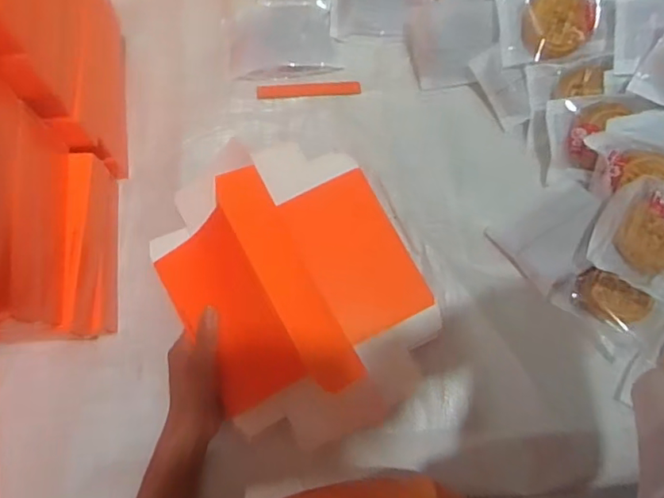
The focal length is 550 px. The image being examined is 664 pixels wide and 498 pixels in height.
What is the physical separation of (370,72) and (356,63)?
20 millimetres

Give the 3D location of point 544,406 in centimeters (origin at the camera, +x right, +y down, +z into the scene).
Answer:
(20.1, 14.9, 53.9)

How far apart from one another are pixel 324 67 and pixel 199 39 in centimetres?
15.4

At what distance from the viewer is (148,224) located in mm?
594

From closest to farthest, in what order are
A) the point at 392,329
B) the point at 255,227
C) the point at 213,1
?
the point at 255,227 < the point at 392,329 < the point at 213,1

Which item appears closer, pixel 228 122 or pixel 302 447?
pixel 302 447

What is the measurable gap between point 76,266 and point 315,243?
0.219 meters

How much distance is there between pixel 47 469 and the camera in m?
0.524

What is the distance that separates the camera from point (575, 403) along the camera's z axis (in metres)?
0.538

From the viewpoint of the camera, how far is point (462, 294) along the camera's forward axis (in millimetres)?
573

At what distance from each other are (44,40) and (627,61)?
56.6cm

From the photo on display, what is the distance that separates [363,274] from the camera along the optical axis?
545 millimetres

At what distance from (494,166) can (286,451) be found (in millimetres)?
373

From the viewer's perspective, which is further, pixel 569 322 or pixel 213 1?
pixel 213 1

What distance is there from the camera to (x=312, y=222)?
0.536 m

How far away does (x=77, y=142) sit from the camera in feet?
1.611

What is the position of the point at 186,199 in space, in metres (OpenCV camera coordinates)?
(-0.153, -0.052, 0.575)

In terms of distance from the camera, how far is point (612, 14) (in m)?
0.603

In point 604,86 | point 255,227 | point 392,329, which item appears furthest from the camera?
point 604,86

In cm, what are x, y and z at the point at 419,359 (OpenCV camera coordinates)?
(8.6, 11.0, 55.6)

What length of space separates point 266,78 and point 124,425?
16.01 inches

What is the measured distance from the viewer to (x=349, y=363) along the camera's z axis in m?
0.471
